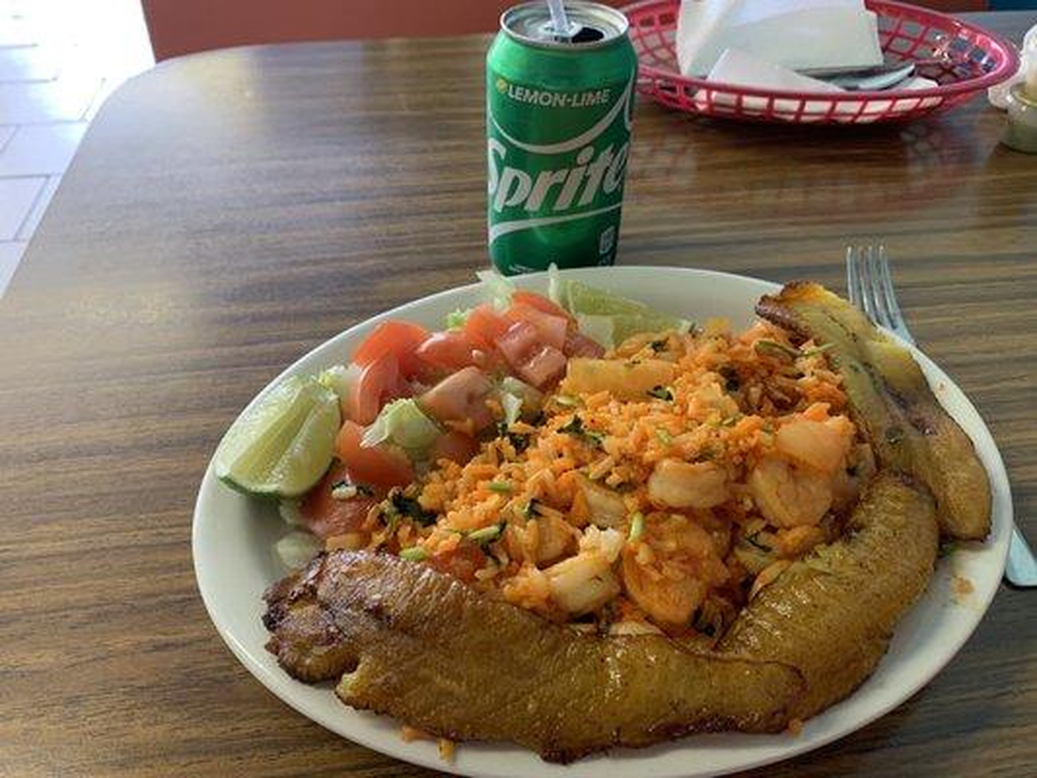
Next, the distance between the shrimp at 672,570 and the white napkin at 796,82. Give it in inches. Digits only.

14

Sanity check: how long is the lime wedge at 613,314 really? Give it in inches. Digits only.

2

